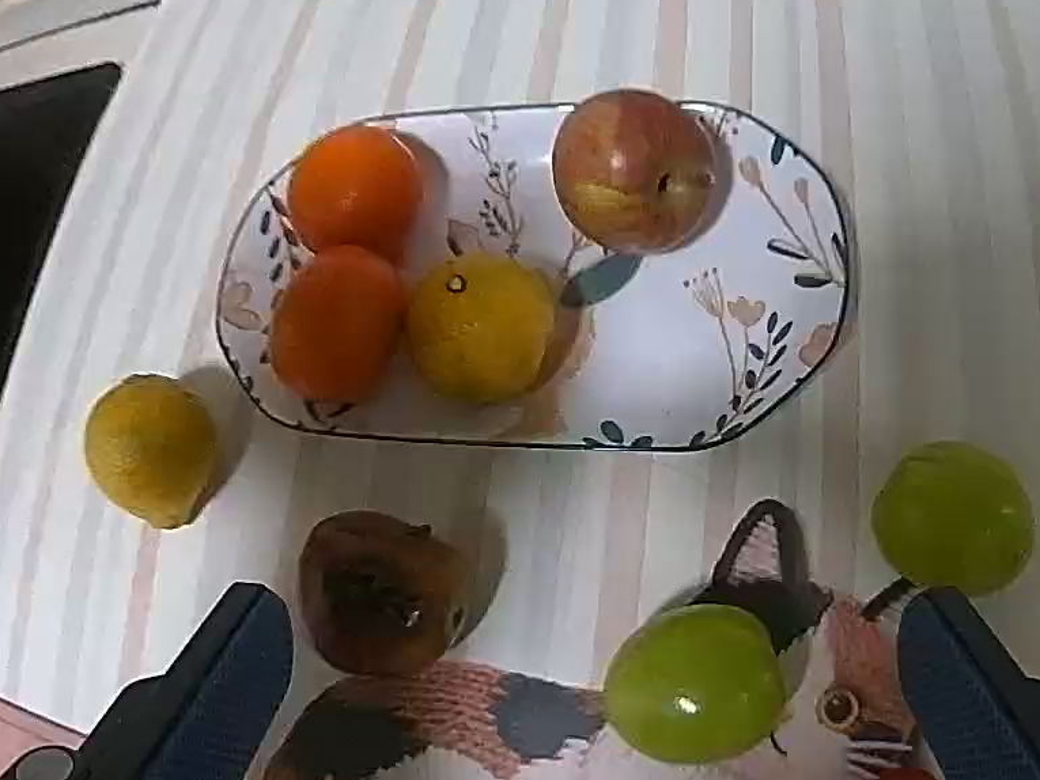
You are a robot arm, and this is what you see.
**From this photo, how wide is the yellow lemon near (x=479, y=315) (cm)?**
5cm

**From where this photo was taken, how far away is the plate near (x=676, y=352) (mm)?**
345mm

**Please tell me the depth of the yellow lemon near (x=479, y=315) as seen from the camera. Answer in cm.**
31cm

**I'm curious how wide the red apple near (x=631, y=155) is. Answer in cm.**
6cm

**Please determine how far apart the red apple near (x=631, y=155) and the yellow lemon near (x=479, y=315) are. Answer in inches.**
3in

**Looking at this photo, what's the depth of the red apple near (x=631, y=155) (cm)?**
31cm

